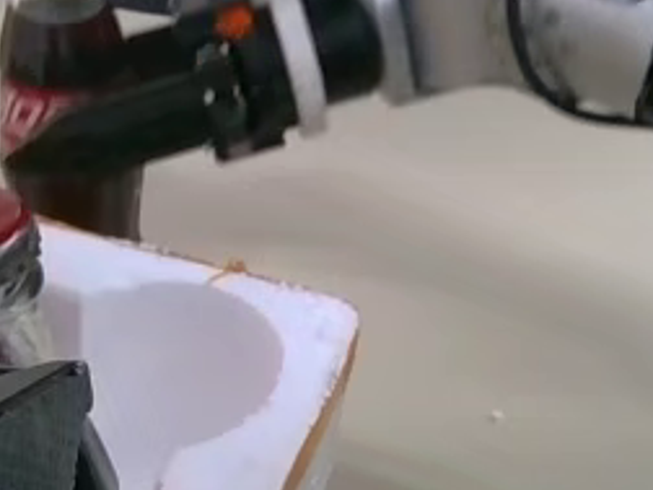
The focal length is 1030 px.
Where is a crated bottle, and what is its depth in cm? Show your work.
Pixel: (63, 40)
Edges: (0, 62), (121, 47)
Apparent size = sqrt((121 - 0)^2 + (62 - 47)^2) = 122 px
True size ≈ 4.5 cm
Distance = focal length * true size / apparent size = 1030 * 4.5 / 122 = 38.0 cm
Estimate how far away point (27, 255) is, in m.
0.17
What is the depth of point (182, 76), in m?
0.37
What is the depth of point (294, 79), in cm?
36.0
